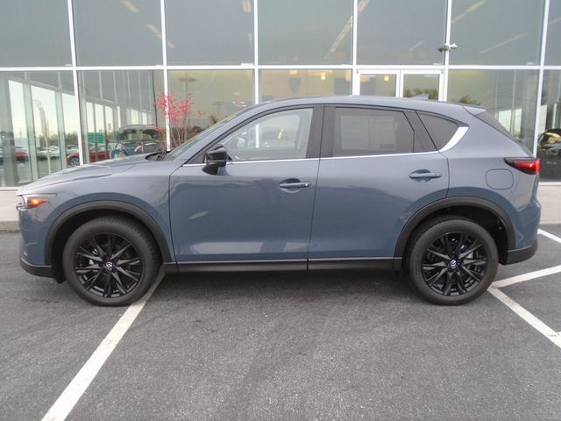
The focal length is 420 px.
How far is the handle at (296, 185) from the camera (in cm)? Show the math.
Endpoints: (279, 186), (310, 184)
Physical size: about 23.8 cm
Size in the image = sqrt((310 - 279)^2 + (186 - 184)^2) = 31 px
Distance = focal length * physical size / size in the image = 420 * 23.8 / 31 = 322.5 cm
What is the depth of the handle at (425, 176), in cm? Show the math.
Endpoints: (409, 175), (441, 175)
Physical size: about 24.8 cm
Size in the image = 441 - 409 = 32 px
Distance = focal length * physical size / size in the image = 420 * 24.8 / 32 = 325.5 cm
